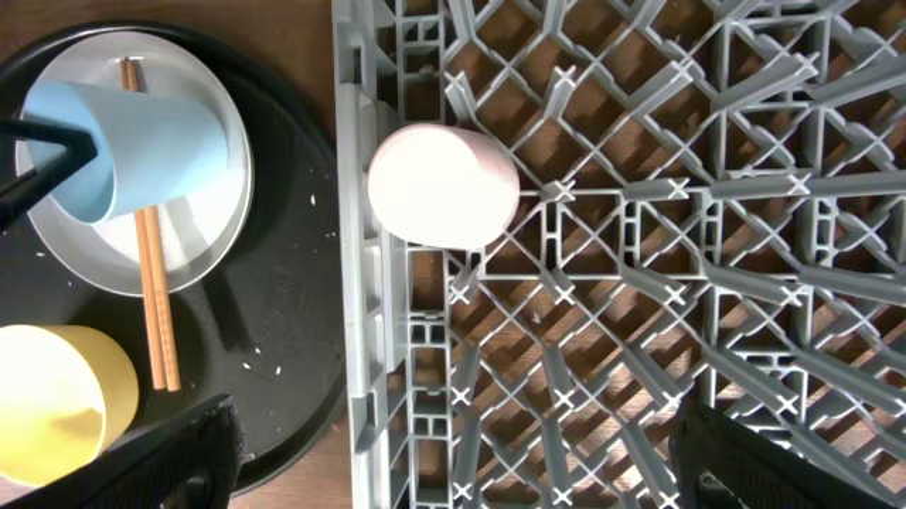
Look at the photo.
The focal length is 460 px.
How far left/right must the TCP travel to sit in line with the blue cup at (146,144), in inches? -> Left: 6.8 in.
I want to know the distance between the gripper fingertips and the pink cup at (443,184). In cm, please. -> 13.9 cm.
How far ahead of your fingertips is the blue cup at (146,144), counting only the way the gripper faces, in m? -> 0.187 m.
